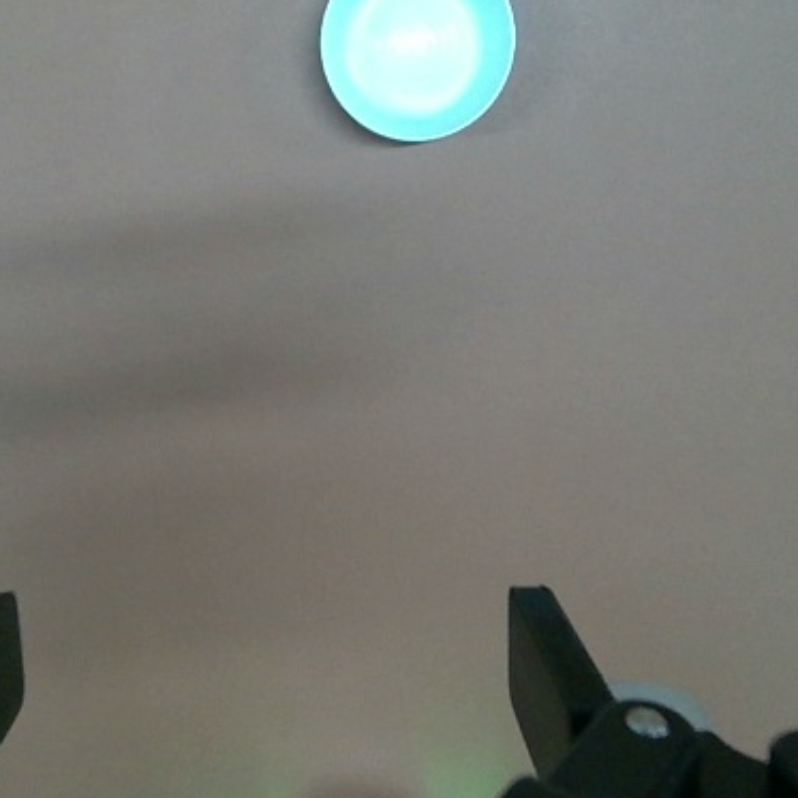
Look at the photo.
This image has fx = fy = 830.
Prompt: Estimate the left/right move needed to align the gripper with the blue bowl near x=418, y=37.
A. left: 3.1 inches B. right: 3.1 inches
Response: B

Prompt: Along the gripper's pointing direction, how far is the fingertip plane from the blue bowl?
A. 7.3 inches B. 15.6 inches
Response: B

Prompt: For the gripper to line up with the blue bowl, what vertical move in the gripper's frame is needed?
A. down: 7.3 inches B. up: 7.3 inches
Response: B

